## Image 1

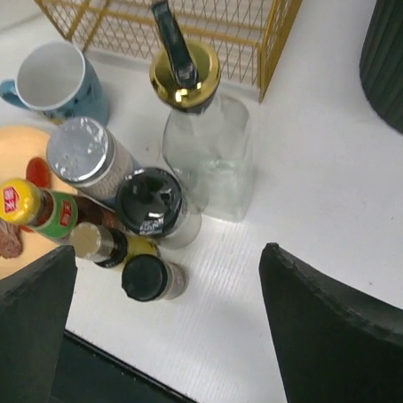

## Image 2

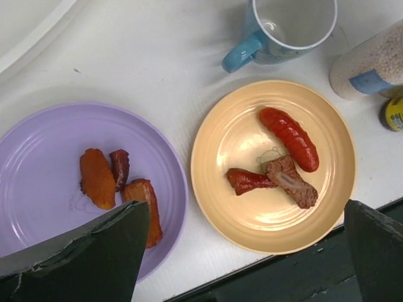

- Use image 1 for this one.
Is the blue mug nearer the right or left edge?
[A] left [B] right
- A
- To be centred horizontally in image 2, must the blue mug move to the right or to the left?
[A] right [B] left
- B
